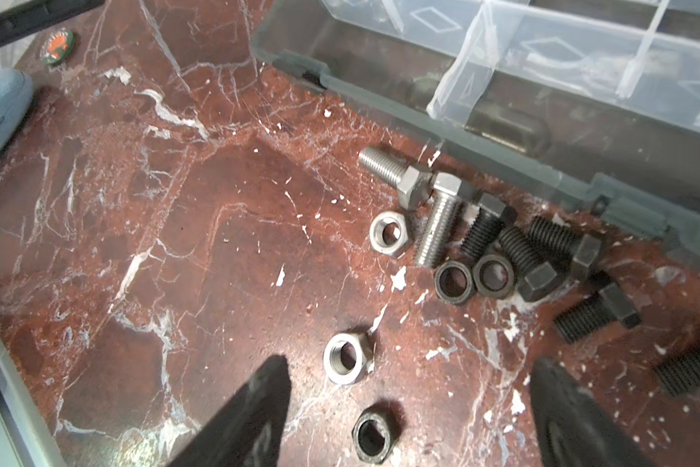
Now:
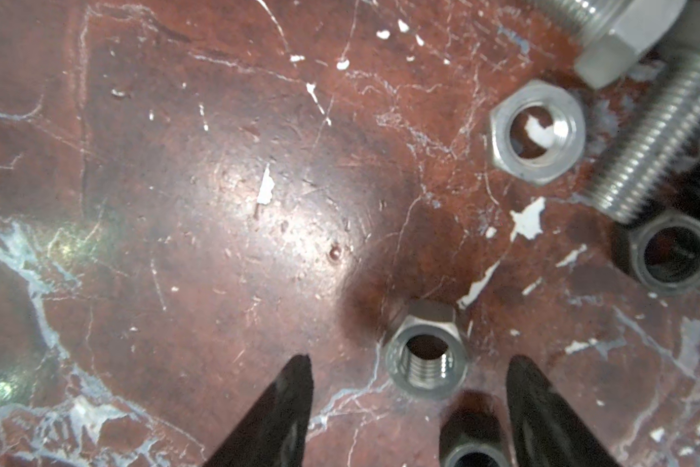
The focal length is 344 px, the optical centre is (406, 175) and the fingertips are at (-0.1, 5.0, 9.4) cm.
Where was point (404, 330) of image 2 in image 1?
[332, 339]
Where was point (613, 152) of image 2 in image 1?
[421, 236]
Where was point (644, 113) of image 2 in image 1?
[430, 218]
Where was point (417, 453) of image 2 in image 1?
[347, 445]
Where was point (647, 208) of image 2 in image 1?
[438, 260]
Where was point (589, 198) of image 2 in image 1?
[415, 259]
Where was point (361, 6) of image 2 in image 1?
[325, 191]
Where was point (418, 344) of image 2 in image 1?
[344, 356]
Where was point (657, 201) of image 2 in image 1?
[443, 257]
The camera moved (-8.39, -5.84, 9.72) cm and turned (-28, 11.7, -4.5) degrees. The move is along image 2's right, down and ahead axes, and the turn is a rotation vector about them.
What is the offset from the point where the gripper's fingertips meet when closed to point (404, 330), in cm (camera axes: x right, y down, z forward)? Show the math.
Match in image 1: (332, 339)
Lens distortion: small
Without the rotation = (332, 339) rotated by (28, -11.7, 4.5) degrees = (258, 155)
Disparity in y = 155 - 330 = -175 px
Pixels from centre = 155 - 175 = -20 px
Depth = (focal length * move down - pixels from centre * move ahead) / disparity = (344 * (-5.84) - (-20) * 9.72) / (-175) = (-2008.96 - (-194.4)) / (-175) = -1814.56 / (-175) = 10.4 cm
Right of the camera ≈ 0.0 cm
Down from the camera ≈ 4.4 cm
Offset = (right, down, depth) - fingertips = (0.0, 4.4, 10.4) - (-0.1, 5.0, 9.4) = (0.1, -0.6, 1.0) cm
If I closed now, would that point be between the fingertips? maybe
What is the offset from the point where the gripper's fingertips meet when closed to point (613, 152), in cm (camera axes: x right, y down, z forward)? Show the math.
Match in image 1: (421, 236)
Lens distortion: small
Without the rotation = (421, 236) rotated by (28, -11.7, 4.5) degrees = (350, 61)
Disparity in x = 350 - 613 = -263 px
Pixels from centre = 350 - 406 = -56 px
Depth = (focal length * move right - pixels from centre * move ahead) / disparity = (344 * (-8.39) - (-56) * 9.72) / (-263) = (-2886.16 - (-544.32)) / (-263) = -2341.84 / (-263) = 8.9 cm
Right of the camera = (x - centre x) * depth / focal length = (613 - 406) * 8.9 / 344 = 5.4 cm
Down from the camera = (y - centre y) * depth / focal length = (152 - 175) * 8.9 / 344 = -0.6 cm
Offset = (right, down, depth) - fingertips = (5.4, -0.6, 8.9) - (-0.1, 5.0, 9.4) = (5.5, -5.6, -0.5) cm
If I closed now, would that point be between the fingertips? no
